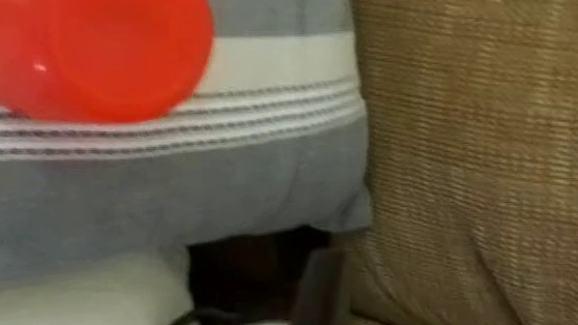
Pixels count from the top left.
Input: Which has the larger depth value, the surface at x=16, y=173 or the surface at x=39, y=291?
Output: The surface at x=39, y=291.
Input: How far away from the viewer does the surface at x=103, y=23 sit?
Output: Approx. 23.8 cm.
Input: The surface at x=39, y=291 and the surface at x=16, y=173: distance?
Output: Approx. 8.4 cm.
